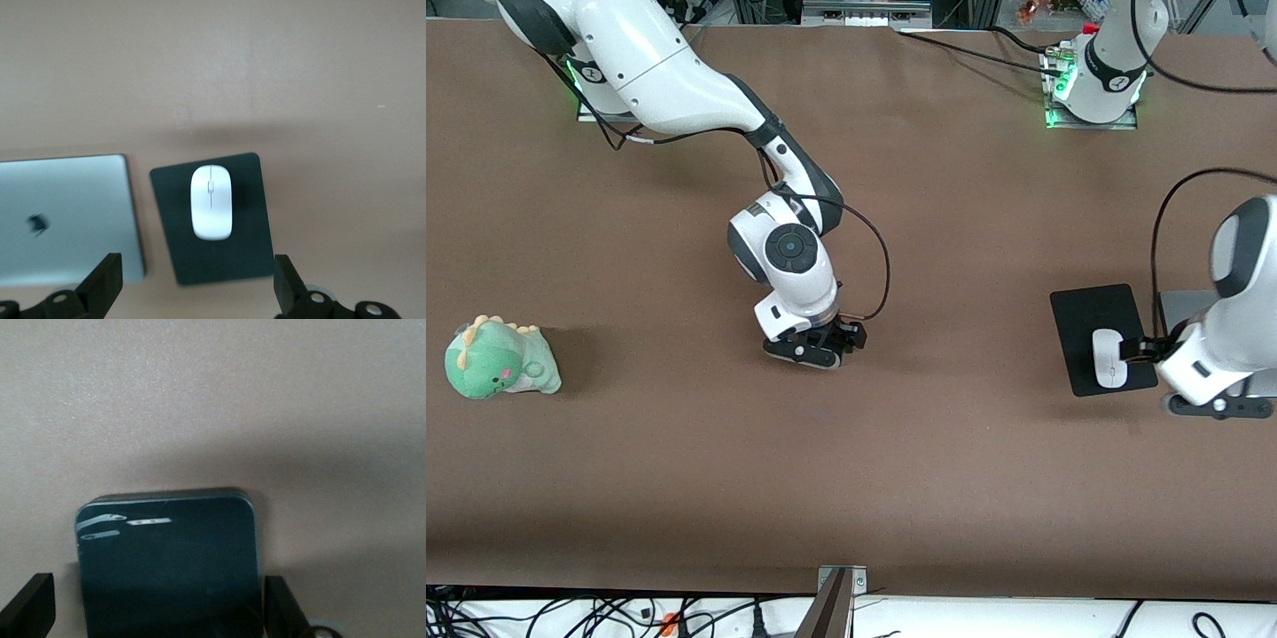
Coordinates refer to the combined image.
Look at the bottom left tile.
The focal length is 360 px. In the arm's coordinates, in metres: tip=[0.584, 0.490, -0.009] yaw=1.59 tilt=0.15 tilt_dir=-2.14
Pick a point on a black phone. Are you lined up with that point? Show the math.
Black phone: at (171, 583)
Going straight down, the gripper lands at: (162, 584)
Gap right in the image ≈ 0.007 m
Gap up in the image ≈ 0.008 m
Image right, in the arm's axes = (cos(yaw), sin(yaw)) = (cos(1.59), sin(1.59)) = (-0.019, 1.000)
Image up, in the arm's axes = (-sin(yaw), cos(yaw)) = (-1.000, -0.019)
Move = gap right · image right + gap up · image up = 0.007 · (-0.019, 1.000) + 0.008 · (-1.000, -0.019) = (-0.008, 0.007) m
Target = tip + move = (0.584, 0.490) + (-0.008, 0.007) = (0.576, 0.497) m
Length of the move = √((-0.008)² + 0.007²) = 0.011 m
Lined up (within 0.02 m)? 0.011 < 0.02, so yes
